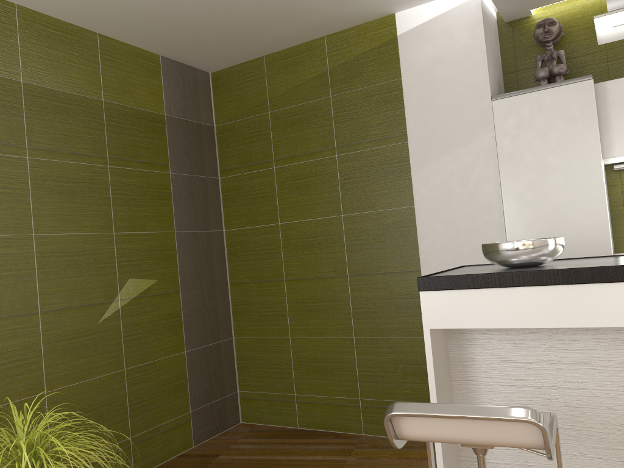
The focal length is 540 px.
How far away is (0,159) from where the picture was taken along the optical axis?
9.08ft

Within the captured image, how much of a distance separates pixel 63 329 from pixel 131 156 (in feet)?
3.87

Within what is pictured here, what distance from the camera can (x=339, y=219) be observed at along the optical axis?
372 cm

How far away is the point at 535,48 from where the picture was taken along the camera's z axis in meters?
3.50

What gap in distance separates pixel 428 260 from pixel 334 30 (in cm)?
168

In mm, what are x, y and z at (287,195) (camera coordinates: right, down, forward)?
(-175, -277, 3933)

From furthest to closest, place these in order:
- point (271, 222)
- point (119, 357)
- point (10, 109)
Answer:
point (271, 222) → point (119, 357) → point (10, 109)

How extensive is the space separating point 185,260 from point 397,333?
1.56 m

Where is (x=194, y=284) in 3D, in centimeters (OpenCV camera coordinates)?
(-85, 37, 390)

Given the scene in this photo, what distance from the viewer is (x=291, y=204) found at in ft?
12.9

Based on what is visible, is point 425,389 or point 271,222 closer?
point 425,389

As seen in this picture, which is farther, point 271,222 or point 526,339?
point 271,222

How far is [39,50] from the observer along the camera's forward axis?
3.02 m

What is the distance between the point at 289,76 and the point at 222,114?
25.9 inches

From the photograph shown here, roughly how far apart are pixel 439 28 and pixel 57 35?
228 cm

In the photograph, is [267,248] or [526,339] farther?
[267,248]

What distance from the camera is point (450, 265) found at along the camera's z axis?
3.34 meters

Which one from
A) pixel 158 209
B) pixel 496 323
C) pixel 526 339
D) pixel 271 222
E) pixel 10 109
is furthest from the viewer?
pixel 271 222

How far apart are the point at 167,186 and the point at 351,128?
1.33 meters

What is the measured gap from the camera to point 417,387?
3461mm

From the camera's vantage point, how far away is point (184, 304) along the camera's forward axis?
3.79 m

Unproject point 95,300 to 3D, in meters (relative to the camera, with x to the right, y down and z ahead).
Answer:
(-1.27, 0.39, 3.17)

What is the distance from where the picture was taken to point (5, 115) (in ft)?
9.22
